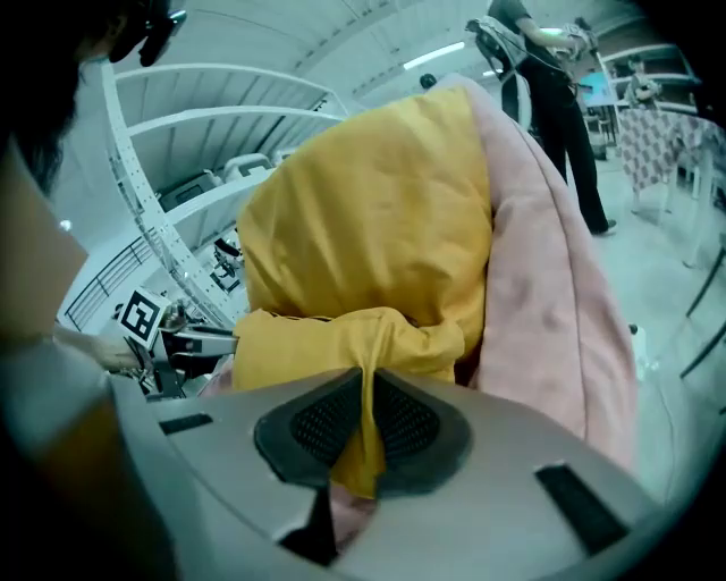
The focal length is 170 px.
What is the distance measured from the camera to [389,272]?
0.628 feet

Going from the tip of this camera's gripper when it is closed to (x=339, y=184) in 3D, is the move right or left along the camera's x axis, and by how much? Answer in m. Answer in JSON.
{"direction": "left", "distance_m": 0.028}

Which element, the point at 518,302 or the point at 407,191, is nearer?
the point at 518,302

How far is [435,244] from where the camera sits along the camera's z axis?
163mm

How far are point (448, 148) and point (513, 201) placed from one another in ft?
0.281

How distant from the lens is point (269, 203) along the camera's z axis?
257mm

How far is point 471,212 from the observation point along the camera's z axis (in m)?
0.151

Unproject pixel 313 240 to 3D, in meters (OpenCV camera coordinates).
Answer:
(-0.073, -0.062, 0.217)

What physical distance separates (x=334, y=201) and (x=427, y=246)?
12.3 cm

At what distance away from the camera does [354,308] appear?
22.9 centimetres

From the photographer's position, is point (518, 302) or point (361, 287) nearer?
point (518, 302)

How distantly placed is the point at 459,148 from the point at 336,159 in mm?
144

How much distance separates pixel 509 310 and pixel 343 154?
24.6 centimetres

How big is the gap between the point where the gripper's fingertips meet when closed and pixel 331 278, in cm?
14.0

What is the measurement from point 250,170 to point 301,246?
0.926 meters

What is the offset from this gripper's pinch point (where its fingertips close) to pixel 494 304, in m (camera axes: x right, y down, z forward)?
(0.129, -0.035, 0.040)

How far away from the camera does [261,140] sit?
0.896 m

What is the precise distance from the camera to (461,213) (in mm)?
153

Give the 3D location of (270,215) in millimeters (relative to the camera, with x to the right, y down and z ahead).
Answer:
(-167, -121, 256)

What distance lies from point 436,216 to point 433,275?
60mm

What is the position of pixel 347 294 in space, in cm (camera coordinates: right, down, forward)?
(-2.8, 1.1, 22.7)

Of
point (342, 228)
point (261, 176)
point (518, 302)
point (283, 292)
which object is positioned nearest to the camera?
point (518, 302)

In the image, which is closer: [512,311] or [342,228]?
[512,311]

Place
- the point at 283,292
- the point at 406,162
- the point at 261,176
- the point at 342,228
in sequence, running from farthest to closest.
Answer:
the point at 261,176
the point at 283,292
the point at 342,228
the point at 406,162

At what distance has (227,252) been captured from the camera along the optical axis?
3.217 ft

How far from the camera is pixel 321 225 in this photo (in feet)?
0.688
